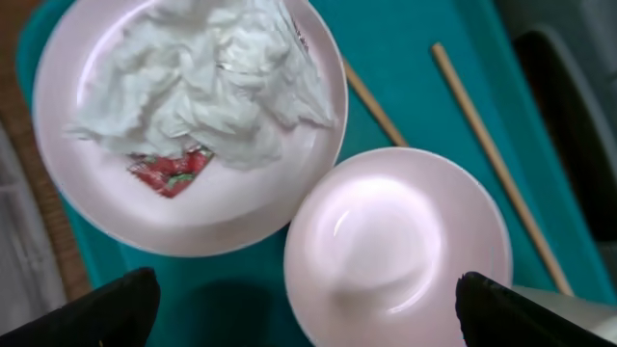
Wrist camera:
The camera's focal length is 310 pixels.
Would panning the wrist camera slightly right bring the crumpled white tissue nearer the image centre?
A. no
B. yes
A
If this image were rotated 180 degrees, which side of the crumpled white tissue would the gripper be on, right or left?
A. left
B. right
A
